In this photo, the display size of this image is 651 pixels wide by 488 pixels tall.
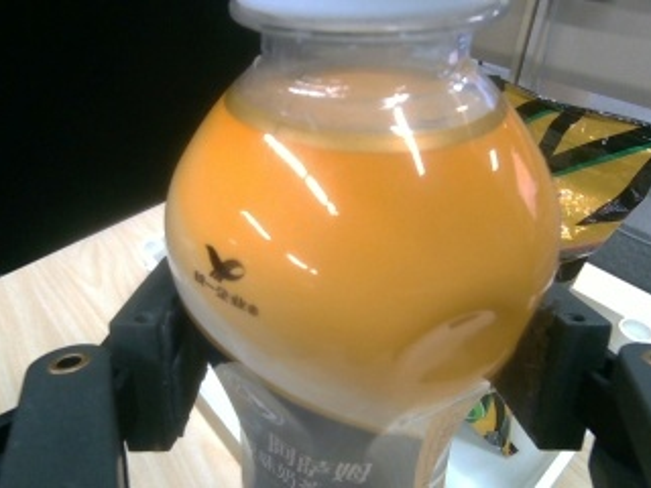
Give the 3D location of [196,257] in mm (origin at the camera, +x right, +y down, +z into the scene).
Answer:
(-19, 2, 64)

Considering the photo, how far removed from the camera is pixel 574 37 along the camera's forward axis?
4.483ft

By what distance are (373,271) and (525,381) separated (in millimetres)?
47

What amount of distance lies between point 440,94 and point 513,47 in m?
1.68

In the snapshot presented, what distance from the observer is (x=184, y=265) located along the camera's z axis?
0.07 metres

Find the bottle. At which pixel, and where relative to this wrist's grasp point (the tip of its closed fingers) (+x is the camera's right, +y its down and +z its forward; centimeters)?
(357, 234), offset (0.2, -0.8, -5.4)

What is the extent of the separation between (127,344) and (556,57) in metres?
1.68

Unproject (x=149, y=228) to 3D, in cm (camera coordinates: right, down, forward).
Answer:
(-19.2, -1.7, 47.1)

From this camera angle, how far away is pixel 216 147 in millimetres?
66

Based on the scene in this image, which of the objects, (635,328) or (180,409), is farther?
(635,328)

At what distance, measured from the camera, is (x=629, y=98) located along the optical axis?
1349mm

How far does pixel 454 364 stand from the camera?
6.7 cm

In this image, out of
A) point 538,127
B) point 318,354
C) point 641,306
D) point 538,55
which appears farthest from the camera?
point 538,55

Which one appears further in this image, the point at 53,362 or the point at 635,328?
the point at 635,328

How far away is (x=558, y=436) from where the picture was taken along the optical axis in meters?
0.08

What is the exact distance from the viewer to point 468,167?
62 mm

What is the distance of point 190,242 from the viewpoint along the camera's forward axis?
65 millimetres

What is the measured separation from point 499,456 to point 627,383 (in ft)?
0.84
